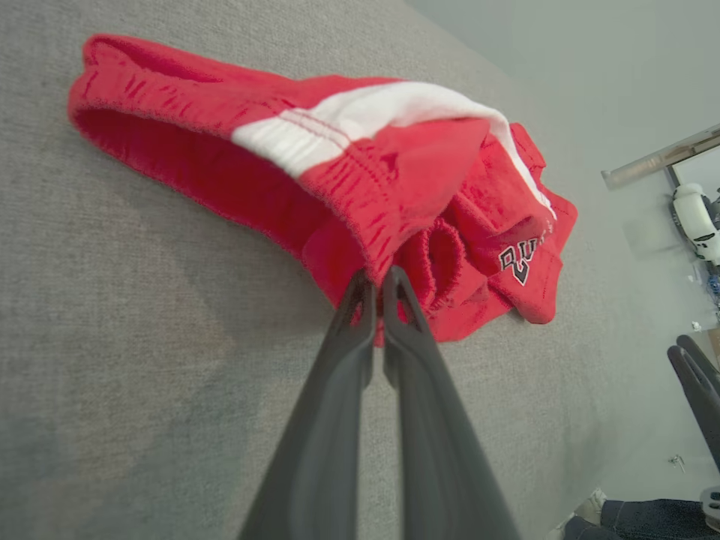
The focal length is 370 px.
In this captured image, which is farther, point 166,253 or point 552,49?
point 552,49

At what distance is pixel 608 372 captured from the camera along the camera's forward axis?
0.366m

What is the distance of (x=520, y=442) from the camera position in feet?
0.807

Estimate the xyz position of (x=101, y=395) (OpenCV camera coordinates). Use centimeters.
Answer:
(-8.2, 4.0, 11.7)

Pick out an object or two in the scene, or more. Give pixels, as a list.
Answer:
- waistband [352,199]

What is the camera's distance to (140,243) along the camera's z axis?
133 millimetres

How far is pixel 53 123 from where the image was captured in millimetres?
125

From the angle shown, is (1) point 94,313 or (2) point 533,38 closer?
(1) point 94,313

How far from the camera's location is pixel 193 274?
141 mm

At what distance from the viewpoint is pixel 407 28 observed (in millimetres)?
317

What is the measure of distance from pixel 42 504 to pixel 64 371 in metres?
0.037

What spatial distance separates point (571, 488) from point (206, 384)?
0.297 m

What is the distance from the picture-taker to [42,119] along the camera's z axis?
4.85 inches

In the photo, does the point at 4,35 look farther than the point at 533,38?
No

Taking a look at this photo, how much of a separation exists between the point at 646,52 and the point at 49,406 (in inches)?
44.58

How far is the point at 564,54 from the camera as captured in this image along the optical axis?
777 mm

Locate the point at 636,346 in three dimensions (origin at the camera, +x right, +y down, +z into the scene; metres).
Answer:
(0.343, 0.095, 0.443)

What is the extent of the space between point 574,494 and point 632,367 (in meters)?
0.210
